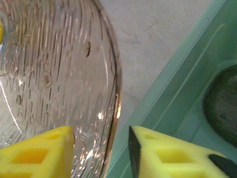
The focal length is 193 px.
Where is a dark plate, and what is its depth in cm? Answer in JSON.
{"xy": [233, 102], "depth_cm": 31.4}
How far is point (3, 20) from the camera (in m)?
0.158
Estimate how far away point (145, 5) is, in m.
0.492
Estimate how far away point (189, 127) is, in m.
0.335
